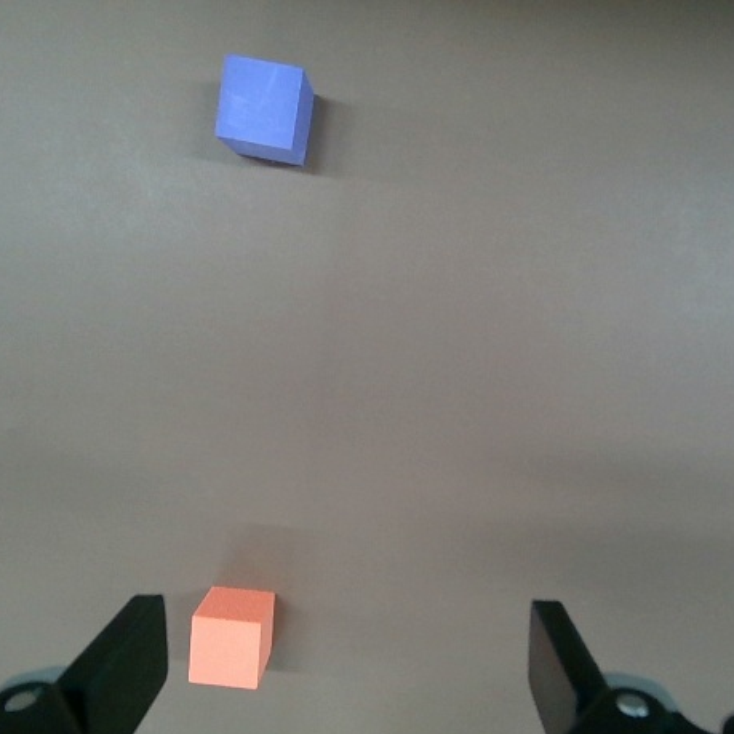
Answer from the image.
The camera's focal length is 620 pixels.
- Would the orange block located at <232, 638> go between two walls 3 centimetres apart?
- nope
- Give me the depth of the purple block located at <263, 107>. I need it in centimeters.
- 46.1 centimetres
